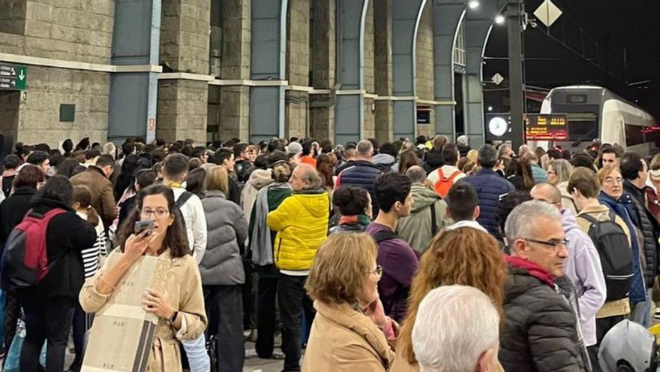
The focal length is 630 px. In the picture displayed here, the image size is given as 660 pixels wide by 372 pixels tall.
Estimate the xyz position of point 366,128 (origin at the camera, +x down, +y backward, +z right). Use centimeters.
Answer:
(-243, -2641, 153)

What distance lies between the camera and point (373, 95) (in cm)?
2639

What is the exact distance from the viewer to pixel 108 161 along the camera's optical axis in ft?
21.0

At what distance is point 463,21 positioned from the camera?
33.0m

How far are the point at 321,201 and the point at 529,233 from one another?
290 cm

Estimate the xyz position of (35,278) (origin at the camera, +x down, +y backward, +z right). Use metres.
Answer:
(0.63, -4.30, -2.02)

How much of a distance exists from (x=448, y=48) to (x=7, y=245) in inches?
1111

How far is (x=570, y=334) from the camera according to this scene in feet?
7.67

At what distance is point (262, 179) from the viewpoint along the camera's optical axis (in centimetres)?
637

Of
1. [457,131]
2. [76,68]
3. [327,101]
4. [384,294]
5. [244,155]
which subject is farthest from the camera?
[457,131]

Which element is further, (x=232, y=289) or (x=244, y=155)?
(x=244, y=155)

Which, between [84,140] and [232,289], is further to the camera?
[84,140]

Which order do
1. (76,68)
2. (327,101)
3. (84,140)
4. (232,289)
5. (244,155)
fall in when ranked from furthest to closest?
1. (327,101)
2. (76,68)
3. (84,140)
4. (244,155)
5. (232,289)

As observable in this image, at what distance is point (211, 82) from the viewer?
18.0 metres

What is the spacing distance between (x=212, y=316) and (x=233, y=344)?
0.95ft

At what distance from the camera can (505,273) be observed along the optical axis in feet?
7.57

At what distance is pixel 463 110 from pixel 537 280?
101ft

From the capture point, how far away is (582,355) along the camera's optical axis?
97.0 inches

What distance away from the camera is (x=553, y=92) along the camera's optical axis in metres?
17.8

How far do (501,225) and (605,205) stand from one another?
1.62 meters

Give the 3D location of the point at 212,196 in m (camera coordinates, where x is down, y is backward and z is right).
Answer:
(0.09, -5.18, -0.97)

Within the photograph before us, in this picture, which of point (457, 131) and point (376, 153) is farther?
point (457, 131)

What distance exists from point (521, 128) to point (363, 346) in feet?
30.8
